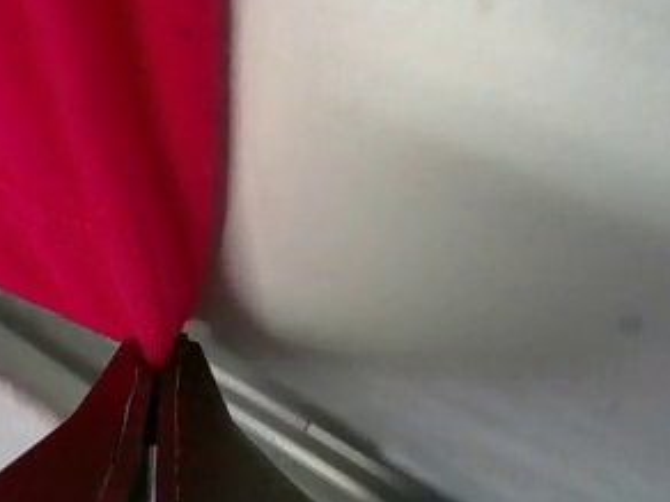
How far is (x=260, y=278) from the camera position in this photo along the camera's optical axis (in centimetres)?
13.0

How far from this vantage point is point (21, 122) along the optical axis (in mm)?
130

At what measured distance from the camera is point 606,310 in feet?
0.33

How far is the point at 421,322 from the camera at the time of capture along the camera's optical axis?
0.383 feet

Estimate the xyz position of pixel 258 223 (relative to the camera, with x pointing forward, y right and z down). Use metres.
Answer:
(0.124, -0.011, -0.004)

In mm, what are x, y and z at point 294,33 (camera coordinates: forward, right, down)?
(105, -5, -25)

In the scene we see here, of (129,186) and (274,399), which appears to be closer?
(129,186)

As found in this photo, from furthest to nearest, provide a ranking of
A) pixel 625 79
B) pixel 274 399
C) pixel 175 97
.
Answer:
pixel 274 399
pixel 175 97
pixel 625 79

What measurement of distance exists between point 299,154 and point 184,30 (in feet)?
0.07

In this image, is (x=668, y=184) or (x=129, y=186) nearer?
(x=668, y=184)

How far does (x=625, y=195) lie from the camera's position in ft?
0.31

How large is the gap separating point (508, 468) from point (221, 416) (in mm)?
41

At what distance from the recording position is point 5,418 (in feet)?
0.64

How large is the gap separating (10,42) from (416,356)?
0.07 m

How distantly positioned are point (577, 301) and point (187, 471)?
0.152 feet

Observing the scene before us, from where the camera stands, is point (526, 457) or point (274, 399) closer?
point (526, 457)

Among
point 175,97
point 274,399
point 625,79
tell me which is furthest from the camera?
point 274,399

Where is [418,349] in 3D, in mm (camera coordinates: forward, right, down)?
(120, 11, 13)

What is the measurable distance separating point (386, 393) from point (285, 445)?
0.091ft

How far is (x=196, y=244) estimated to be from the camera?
12.7cm

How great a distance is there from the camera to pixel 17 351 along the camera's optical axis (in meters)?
0.19

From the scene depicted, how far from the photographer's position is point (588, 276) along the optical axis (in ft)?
0.33
